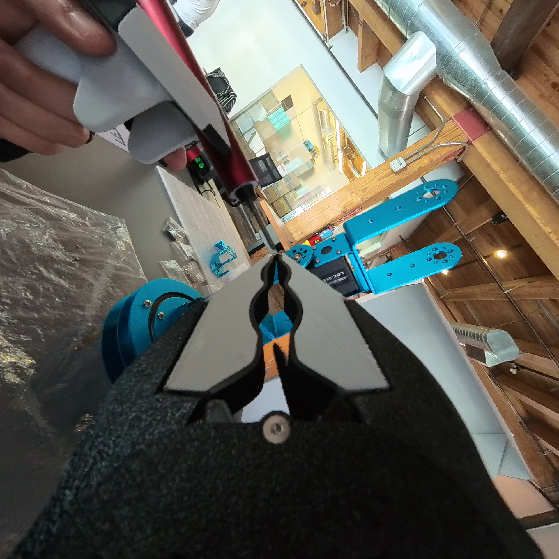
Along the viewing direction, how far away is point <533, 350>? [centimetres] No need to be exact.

400 centimeters.

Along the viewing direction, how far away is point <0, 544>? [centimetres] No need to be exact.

12 centimeters.

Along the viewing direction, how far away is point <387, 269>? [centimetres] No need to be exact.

19 centimeters.

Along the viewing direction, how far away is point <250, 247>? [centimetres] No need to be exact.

184 centimeters.

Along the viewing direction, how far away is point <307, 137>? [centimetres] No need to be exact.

462 centimeters.

